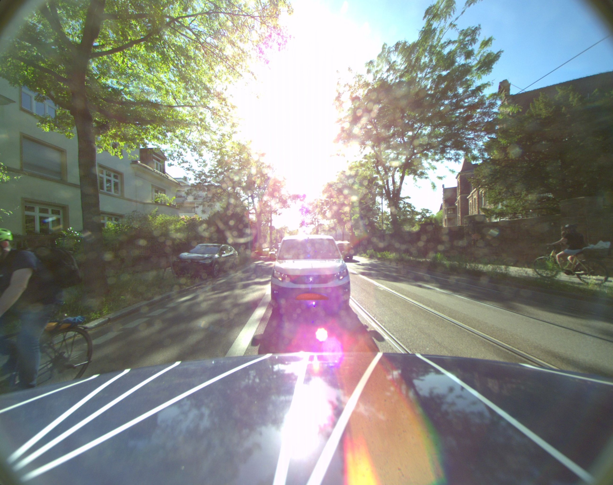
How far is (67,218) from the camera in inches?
490

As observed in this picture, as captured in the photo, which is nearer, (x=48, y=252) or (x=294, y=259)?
(x=294, y=259)

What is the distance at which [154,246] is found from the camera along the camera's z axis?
12790mm

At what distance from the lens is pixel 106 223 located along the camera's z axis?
15137 millimetres

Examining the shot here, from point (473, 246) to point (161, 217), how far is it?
22.3 metres

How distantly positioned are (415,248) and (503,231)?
8222 mm

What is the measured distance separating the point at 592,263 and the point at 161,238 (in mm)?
19484

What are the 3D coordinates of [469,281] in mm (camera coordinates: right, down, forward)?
(6346, 1416, 8428)

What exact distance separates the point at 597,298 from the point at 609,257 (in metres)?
1.40

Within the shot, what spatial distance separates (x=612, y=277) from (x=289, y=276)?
869 centimetres

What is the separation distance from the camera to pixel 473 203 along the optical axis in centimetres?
4614

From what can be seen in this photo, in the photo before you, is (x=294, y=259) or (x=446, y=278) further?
(x=446, y=278)

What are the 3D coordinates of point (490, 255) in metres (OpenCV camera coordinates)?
(9.83, 0.58, 11.55)

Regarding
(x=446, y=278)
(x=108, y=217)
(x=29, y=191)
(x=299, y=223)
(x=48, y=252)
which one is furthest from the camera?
(x=299, y=223)

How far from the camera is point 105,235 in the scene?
40.5 ft

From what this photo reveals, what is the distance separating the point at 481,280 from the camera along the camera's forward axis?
818cm

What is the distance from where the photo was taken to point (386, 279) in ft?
31.4

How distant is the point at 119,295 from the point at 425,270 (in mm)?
12580

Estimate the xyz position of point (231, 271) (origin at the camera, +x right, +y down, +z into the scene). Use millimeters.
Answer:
(-4554, 1595, 12791)

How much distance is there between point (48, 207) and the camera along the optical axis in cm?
1154

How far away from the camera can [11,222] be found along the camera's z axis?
32.8 feet

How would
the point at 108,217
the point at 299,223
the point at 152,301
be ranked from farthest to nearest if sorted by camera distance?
the point at 299,223
the point at 108,217
the point at 152,301

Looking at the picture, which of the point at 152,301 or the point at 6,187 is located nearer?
the point at 152,301
